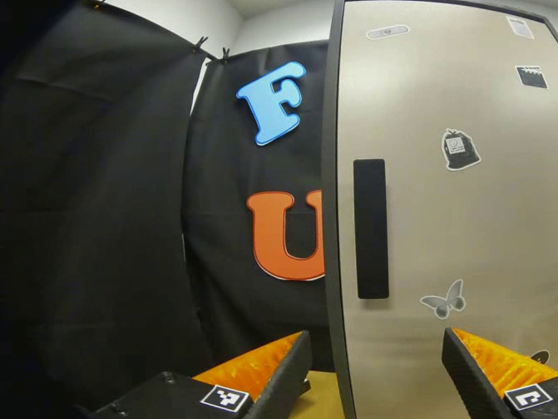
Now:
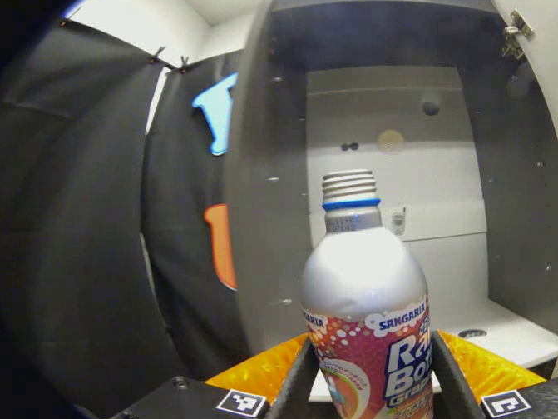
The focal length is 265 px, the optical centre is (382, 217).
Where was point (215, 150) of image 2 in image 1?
[260, 140]
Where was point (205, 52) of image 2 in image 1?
[246, 44]
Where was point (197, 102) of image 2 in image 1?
[241, 92]
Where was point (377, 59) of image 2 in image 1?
hidden
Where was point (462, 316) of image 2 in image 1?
hidden
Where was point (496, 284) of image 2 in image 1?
hidden
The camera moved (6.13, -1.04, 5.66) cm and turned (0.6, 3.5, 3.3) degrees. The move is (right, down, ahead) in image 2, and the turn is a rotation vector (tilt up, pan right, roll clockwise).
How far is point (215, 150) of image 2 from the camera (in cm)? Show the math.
Same point in image 1: (260, 140)
Lens distortion: too large to triangulate
Estimated depth ≈ 66.8 cm
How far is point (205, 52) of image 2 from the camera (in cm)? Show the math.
Same point in image 1: (246, 44)
Lens distortion: too large to triangulate
Estimated depth ≈ 68.3 cm
